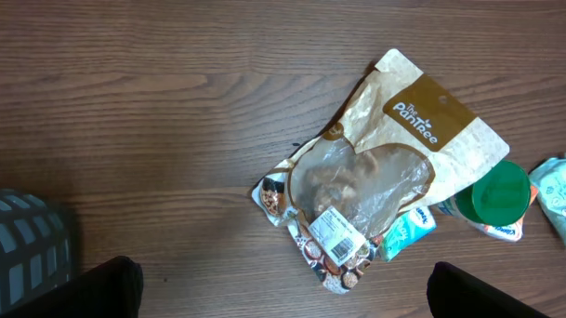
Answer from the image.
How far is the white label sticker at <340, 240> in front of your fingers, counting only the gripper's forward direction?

About 0.161 m

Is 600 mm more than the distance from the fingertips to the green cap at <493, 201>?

Yes

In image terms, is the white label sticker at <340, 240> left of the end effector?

No

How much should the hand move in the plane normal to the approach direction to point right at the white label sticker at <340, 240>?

0.056 m to the right; 0.118 m down

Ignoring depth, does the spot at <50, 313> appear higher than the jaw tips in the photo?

No

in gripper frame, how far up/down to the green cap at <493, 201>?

0.083 m down

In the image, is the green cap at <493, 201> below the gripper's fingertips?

No

